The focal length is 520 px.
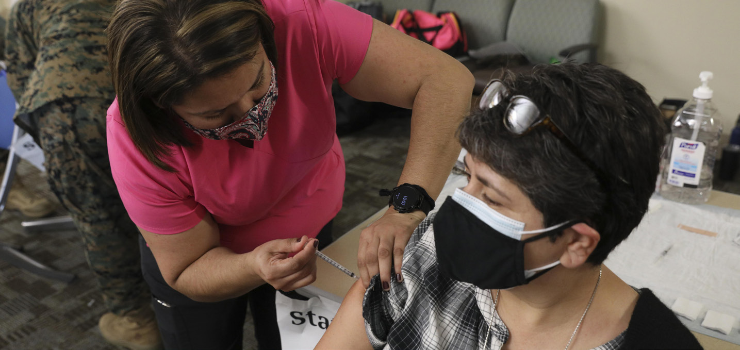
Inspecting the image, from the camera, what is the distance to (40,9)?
1828mm

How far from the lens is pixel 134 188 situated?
1.06m

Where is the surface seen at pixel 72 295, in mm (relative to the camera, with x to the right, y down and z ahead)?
(-1443, 583, 2527)

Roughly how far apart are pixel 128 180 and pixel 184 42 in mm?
352

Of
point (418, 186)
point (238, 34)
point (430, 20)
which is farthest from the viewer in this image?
point (430, 20)

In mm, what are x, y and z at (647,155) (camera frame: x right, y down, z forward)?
(417, -29, 784)

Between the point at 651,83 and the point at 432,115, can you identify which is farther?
the point at 651,83

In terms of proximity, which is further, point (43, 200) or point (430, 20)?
point (430, 20)

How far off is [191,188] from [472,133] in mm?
621

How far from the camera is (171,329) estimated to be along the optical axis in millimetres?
1405

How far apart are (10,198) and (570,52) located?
3642mm

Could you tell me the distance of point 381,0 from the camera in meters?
4.79

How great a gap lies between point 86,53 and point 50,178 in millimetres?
465

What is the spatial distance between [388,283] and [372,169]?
2.66 metres

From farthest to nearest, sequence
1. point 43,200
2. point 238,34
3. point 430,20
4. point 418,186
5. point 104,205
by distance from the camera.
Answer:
point 430,20
point 43,200
point 104,205
point 418,186
point 238,34

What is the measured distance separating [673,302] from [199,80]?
111 centimetres

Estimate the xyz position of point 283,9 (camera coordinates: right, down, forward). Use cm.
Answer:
(-18, -35, 110)

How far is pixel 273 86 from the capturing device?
1039 mm

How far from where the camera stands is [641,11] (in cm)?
363

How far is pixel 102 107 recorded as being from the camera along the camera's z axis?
1791mm

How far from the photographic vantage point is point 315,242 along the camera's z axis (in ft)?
3.33

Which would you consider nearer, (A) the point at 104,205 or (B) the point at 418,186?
(B) the point at 418,186

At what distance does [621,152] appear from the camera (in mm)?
762
